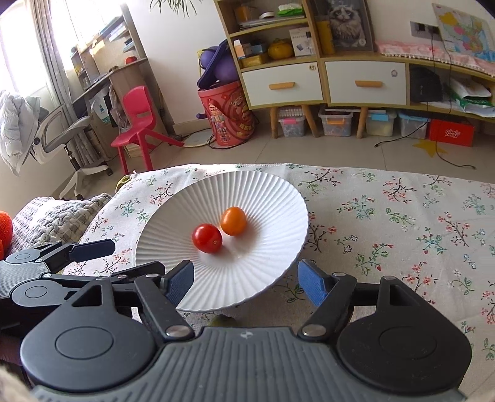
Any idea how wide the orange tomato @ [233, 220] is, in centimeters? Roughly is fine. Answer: about 3 centimeters
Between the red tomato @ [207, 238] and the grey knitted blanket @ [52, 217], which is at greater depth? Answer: the grey knitted blanket
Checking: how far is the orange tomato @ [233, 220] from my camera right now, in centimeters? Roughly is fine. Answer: about 27 centimeters
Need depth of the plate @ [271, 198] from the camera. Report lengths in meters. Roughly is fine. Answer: about 0.29 meters
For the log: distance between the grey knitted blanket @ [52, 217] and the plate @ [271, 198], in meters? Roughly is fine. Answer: about 0.49 meters
